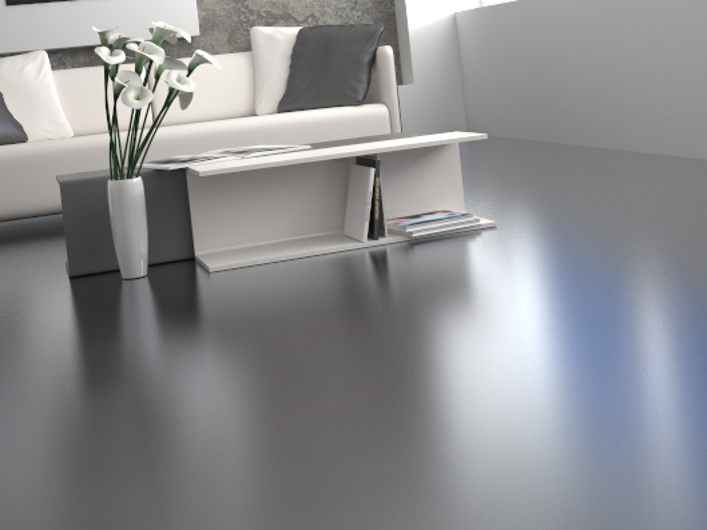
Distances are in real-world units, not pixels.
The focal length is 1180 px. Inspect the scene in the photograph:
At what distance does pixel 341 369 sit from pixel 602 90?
4068 millimetres

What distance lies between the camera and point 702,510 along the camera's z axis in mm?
1534

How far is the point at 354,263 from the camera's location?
142 inches

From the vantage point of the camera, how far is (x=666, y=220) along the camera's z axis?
371 centimetres

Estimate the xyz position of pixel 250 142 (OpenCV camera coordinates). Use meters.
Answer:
(-0.48, -0.58, 5.56)

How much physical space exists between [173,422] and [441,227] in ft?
6.08

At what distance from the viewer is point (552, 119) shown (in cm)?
681

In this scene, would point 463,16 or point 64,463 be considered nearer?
point 64,463

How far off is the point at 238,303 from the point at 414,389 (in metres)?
1.07

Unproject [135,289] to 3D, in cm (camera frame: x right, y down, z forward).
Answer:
(-64, 6, 361)

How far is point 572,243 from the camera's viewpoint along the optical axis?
3.50 m

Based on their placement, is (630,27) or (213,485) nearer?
(213,485)

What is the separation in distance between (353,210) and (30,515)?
226 cm

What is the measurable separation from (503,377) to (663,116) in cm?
361

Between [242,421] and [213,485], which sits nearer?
[213,485]

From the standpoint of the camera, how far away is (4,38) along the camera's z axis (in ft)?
24.7

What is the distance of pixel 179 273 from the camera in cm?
380

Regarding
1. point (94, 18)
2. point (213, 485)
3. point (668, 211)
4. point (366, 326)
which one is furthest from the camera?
point (94, 18)

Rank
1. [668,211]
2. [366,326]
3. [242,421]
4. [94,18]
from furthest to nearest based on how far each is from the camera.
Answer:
[94,18]
[668,211]
[366,326]
[242,421]

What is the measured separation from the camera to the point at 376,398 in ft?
7.20

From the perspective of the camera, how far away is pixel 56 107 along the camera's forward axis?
19.0 ft

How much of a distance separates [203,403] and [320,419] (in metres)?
0.29

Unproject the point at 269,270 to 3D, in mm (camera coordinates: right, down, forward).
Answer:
(-253, 12, 3657)
